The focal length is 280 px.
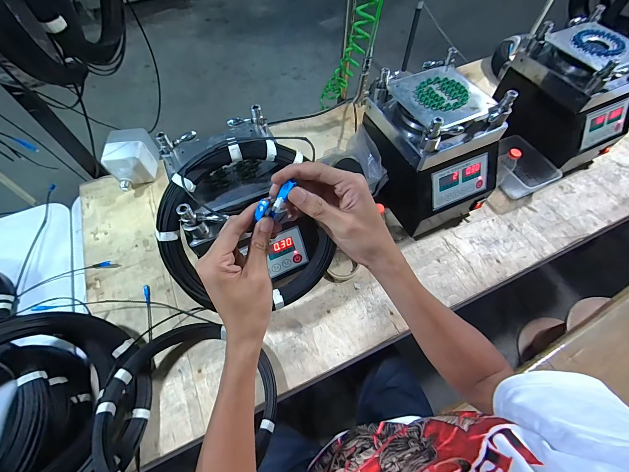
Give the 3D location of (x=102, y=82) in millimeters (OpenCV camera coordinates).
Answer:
(-1517, -1098, 2029)

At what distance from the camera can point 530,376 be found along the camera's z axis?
324mm

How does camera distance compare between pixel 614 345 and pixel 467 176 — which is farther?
pixel 614 345

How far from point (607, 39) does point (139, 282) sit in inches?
48.50

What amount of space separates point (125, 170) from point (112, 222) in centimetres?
14.4

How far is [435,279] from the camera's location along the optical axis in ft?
2.203

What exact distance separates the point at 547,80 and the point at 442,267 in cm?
57.3

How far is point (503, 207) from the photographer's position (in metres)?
0.768

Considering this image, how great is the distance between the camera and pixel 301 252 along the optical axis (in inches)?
22.08

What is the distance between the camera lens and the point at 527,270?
2.258ft

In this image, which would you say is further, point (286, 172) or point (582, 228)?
point (582, 228)

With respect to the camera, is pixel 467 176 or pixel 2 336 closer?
pixel 2 336

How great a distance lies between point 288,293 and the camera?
0.530 metres

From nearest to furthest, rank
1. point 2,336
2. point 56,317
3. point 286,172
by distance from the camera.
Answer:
1. point 286,172
2. point 2,336
3. point 56,317

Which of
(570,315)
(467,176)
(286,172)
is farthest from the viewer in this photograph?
(570,315)

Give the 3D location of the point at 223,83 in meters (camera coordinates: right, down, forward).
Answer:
(-0.775, -1.304, 2.425)

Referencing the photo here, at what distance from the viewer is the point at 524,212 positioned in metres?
0.761

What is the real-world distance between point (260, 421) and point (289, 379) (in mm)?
97

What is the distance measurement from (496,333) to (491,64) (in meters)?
1.129

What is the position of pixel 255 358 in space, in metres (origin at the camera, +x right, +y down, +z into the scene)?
(-0.061, 0.127, 0.294)

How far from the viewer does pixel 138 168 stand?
0.767m

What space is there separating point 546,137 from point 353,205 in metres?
0.868

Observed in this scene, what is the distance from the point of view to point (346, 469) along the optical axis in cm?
35.6
